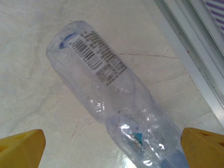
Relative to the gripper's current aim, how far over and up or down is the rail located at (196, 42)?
right 8.9 centimetres, up 4.9 centimetres
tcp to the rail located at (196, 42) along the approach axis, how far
8.1 centimetres
